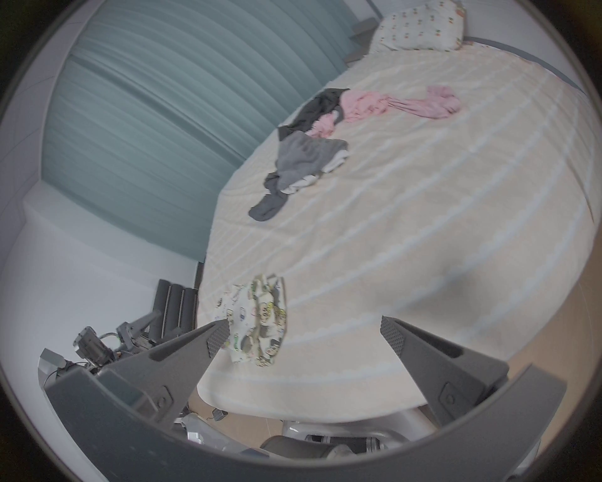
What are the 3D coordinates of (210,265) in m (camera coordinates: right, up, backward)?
(-0.468, -0.124, -0.771)

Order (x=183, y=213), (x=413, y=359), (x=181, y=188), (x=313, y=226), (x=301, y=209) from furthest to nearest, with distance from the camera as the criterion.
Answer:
(x=183, y=213)
(x=181, y=188)
(x=301, y=209)
(x=313, y=226)
(x=413, y=359)

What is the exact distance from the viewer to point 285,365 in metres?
0.274

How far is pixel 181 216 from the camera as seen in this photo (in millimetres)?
1665

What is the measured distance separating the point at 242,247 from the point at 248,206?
22.0 centimetres

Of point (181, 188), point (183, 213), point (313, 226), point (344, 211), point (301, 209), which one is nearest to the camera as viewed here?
point (344, 211)

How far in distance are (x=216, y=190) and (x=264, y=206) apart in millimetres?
1383

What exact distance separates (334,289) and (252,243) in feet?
1.160

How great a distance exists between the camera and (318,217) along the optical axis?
15.12 inches

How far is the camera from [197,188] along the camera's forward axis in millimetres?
1487

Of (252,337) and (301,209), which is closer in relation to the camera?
(252,337)

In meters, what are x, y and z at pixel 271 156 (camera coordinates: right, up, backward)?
(-0.153, 0.453, -0.798)

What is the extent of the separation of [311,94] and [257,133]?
591 millimetres

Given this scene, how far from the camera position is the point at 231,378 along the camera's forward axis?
348mm

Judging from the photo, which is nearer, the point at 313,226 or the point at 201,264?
the point at 313,226

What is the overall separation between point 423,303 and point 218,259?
0.782 metres

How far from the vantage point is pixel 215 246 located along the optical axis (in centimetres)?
82.0

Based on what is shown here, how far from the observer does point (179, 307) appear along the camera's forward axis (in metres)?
1.614

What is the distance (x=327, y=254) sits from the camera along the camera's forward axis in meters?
0.327

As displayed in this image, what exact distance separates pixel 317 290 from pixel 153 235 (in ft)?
7.706

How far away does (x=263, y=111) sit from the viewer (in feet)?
3.714

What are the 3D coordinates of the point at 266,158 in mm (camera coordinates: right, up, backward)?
(-187, 463, -836)

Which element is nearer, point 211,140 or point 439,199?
point 439,199
